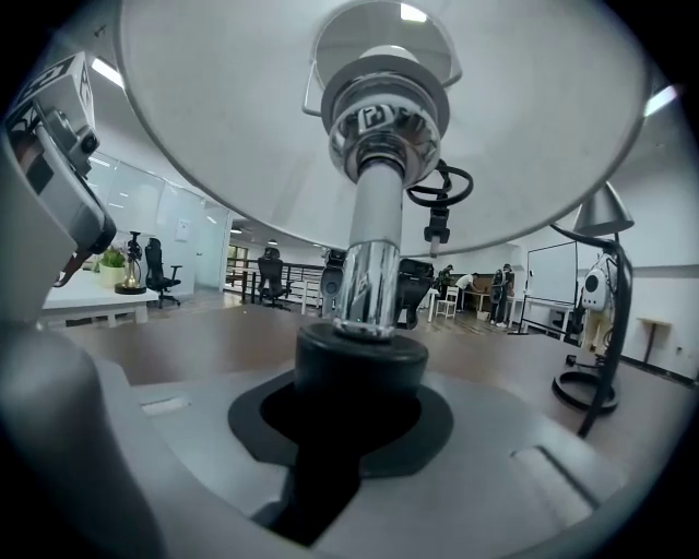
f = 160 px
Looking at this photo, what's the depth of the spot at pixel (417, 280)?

1.50 meters.

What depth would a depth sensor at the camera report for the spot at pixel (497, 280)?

About 3.20 meters.

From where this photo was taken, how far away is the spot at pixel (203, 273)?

Roughly 3.45 meters from the viewpoint.

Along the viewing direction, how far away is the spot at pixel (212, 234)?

Around 3.52 meters.

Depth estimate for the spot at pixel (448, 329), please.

About 2.89 meters from the camera.

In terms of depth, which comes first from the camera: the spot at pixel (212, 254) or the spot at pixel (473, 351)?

The spot at pixel (473, 351) is closer.

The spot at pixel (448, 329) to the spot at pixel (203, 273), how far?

I'd say 5.82 meters.

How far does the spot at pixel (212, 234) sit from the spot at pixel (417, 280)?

Around 4.80 meters.

